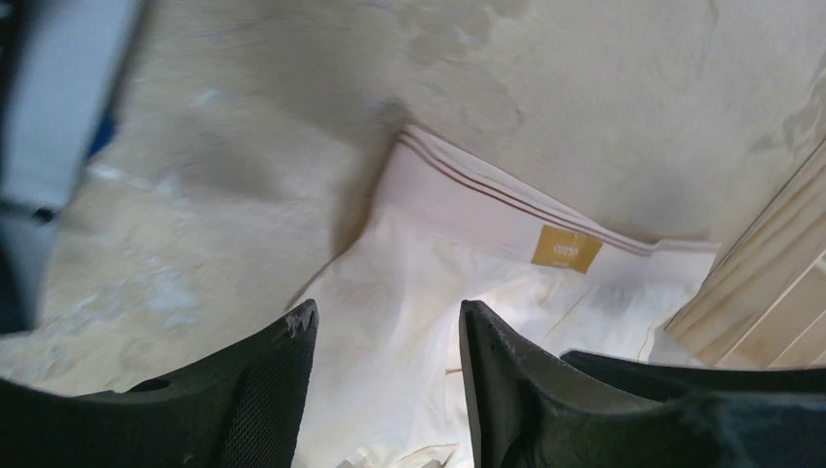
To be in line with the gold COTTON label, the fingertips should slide 10.0 cm right.
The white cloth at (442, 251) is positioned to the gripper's right.
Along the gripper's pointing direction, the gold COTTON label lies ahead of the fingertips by 9.0 cm.
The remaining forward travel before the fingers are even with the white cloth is 6.4 cm.
